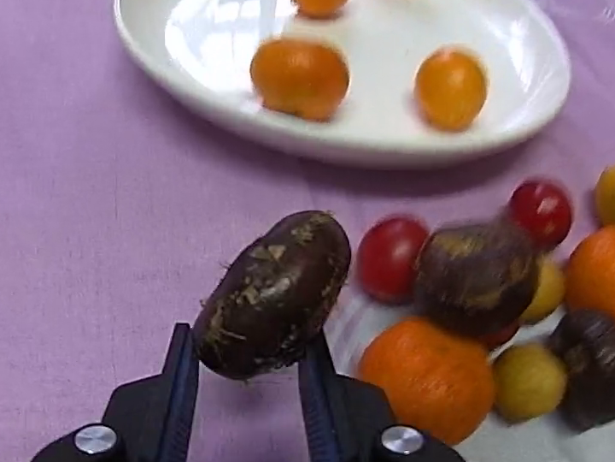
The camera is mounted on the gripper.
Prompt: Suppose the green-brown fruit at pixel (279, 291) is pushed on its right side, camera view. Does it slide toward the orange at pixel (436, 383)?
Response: no

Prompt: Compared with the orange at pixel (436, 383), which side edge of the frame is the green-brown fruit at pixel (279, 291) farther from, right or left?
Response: right

